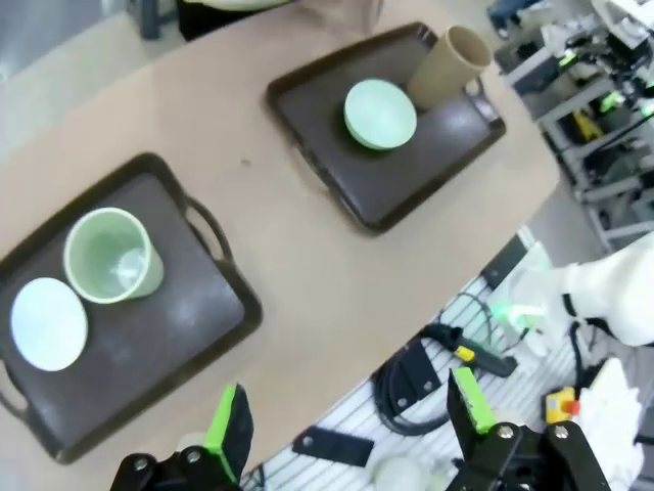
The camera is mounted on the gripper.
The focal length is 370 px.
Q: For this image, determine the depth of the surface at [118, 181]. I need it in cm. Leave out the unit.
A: 44.8
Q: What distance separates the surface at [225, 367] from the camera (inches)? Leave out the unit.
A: 18.8
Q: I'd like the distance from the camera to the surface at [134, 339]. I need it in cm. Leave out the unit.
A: 43.3
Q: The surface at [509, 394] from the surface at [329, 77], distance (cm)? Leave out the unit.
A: 77.2
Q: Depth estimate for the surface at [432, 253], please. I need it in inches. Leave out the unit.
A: 24.4
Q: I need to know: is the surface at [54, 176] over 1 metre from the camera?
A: no
